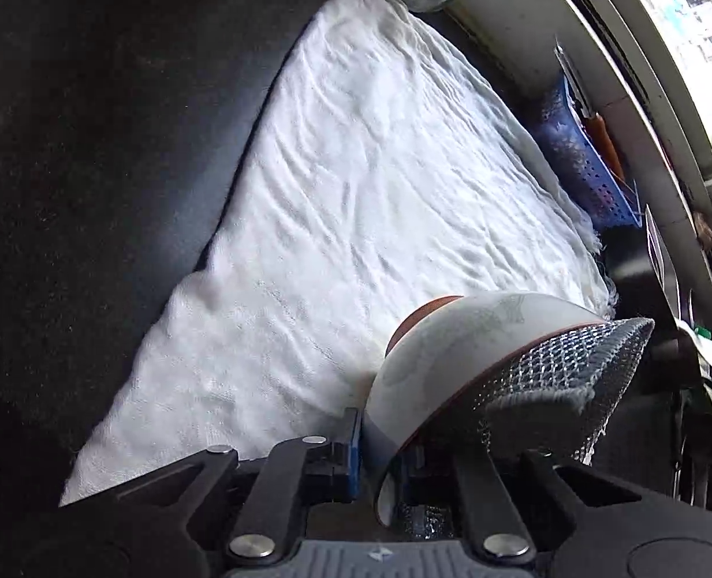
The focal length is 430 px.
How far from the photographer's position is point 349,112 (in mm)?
218

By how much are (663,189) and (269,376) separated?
1.684 ft

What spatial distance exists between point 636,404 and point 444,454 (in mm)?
440

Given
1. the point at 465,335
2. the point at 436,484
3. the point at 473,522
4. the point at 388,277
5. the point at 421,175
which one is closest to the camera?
the point at 473,522

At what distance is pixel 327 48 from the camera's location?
22.1cm

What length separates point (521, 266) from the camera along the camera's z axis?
0.287 m

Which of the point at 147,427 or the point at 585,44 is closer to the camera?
the point at 147,427

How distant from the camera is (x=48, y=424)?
0.339ft

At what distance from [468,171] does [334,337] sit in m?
0.162

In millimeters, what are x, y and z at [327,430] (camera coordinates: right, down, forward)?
(-12, 55, 164)

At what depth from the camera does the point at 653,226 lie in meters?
0.429

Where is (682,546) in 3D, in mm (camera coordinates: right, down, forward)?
(51, 40, 44)

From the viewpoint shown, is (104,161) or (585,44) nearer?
(104,161)

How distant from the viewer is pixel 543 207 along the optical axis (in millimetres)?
339

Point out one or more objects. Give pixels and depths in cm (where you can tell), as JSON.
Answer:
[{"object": "dark counter", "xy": [64, 162], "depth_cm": 12.5}, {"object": "white bowl", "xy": [451, 352], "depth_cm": 11.0}, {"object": "white towel", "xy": [371, 202], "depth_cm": 21.3}, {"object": "grey mesh cloth", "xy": [555, 381]}]

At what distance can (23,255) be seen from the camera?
11.0 cm

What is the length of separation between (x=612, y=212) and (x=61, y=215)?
444mm

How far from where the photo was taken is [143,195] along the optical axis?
0.143 meters
